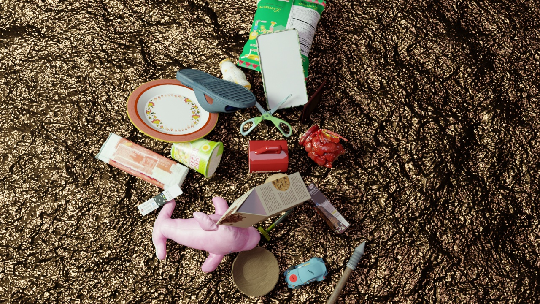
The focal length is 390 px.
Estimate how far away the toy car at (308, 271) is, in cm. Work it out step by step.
Edge pixels: (285, 280), (325, 266)
Physical size across the view ≈ 10.6 cm
Size in the image = √((325 − 285)² + (280 − 266)²) = 42 px
Depth = focal length × physical size / size in the image = 390 × 10.6 / 42 = 98.4 cm
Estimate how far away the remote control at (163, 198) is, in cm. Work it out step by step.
Edge pixels: (139, 211), (180, 188)
Physical size across the view ≈ 11.8 cm
Size in the image = √((180 − 139)² + (211 − 188)²) = 47 px
Depth = focal length × physical size / size in the image = 390 × 11.8 / 47 = 97.9 cm
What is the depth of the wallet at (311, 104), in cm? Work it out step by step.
Edge pixels: (325, 80), (300, 121)
Physical size across the view ≈ 12.8 cm
Size in the image = √((325 − 300)² + (121 − 80)²) = 48 px
Depth = focal length × physical size / size in the image = 390 × 12.8 / 48 = 104.0 cm
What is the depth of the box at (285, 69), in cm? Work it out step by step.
Edge pixels: (276, 31), (287, 108)
Physical size across the view ≈ 20.6 cm
Size in the image = √((287 − 276)² + (108 − 31)²) = 78 px
Depth = focal length × physical size / size in the image = 390 × 20.6 / 78 = 103.0 cm
